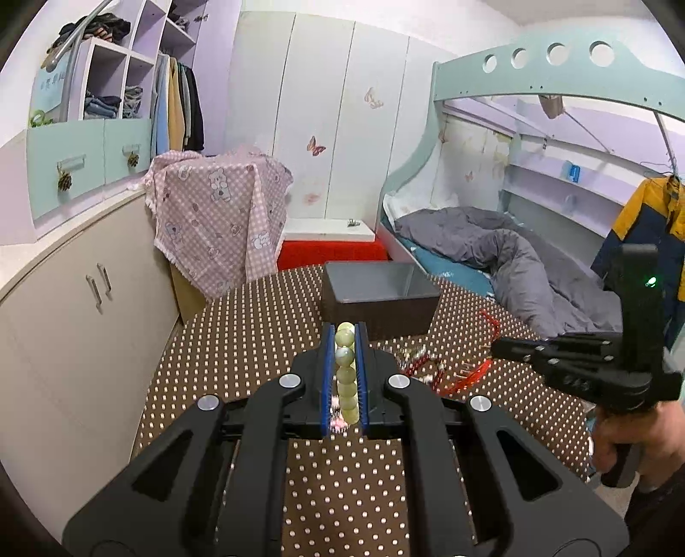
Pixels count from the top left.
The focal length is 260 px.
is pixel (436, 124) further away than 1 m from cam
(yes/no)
yes
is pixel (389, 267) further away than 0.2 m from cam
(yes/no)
yes
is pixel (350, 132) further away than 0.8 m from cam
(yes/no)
yes
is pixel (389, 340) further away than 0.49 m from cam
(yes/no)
no
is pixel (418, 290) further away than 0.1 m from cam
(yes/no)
yes
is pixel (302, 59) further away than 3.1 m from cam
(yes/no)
no
